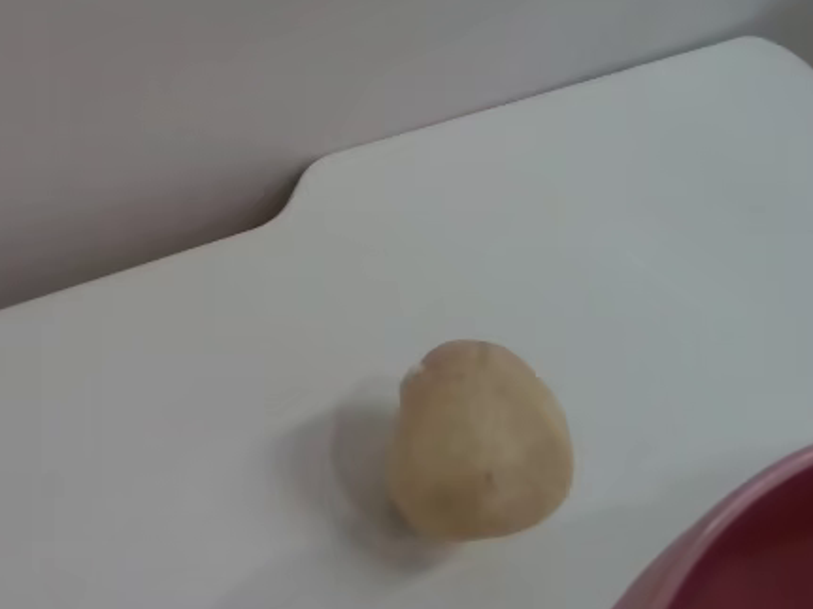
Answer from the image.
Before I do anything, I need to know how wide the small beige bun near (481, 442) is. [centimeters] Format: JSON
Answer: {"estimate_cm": 5.4}
